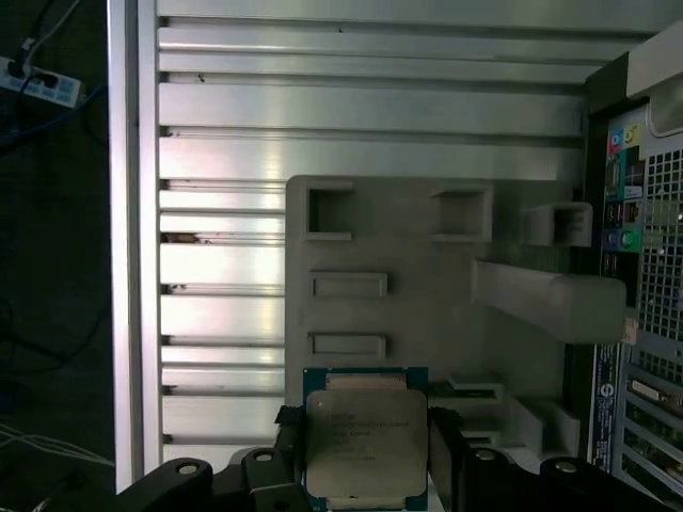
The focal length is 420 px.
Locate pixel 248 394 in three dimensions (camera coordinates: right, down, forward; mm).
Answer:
(-73, 104, 331)

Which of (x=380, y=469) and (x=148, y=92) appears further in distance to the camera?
(x=148, y=92)

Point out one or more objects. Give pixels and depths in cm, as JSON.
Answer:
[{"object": "grey tray", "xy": [404, 244], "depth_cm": 31.7}, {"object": "upright post", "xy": [545, 299], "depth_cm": 20.1}, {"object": "cpu", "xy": [365, 448], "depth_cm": 14.4}]

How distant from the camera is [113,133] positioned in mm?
312

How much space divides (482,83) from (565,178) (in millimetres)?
96

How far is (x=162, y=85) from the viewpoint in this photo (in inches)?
12.25

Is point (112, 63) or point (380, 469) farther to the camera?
point (112, 63)

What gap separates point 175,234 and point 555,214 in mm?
282

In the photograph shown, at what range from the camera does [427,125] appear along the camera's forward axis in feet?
1.043

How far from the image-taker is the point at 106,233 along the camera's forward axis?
3.707ft

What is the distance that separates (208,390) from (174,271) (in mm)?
98

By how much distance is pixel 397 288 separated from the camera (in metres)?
0.319

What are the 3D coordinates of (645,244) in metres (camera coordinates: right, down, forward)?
(0.195, -0.011, 0.267)

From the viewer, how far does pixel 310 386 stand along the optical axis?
146 millimetres

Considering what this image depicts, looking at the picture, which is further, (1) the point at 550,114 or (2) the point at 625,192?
(1) the point at 550,114

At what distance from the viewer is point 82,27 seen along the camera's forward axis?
108.7 cm

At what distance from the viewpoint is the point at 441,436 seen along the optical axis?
0.128m

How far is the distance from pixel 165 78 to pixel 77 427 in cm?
121.3
